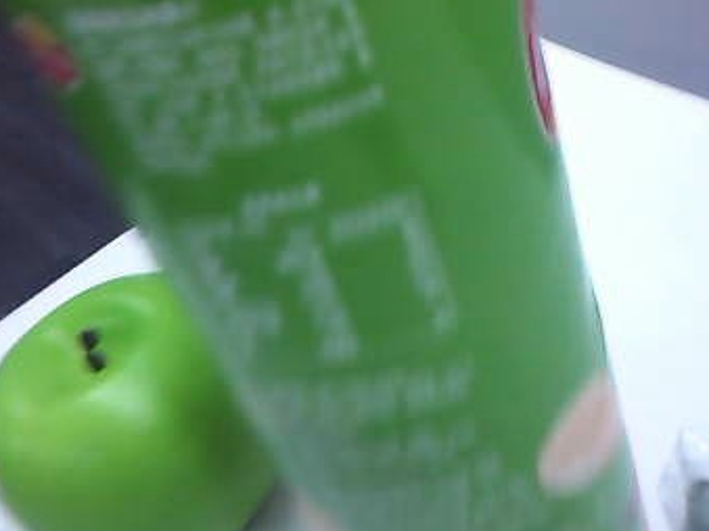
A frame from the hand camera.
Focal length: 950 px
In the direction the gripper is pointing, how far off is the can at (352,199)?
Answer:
31mm forward.
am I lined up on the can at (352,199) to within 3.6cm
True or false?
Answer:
True.
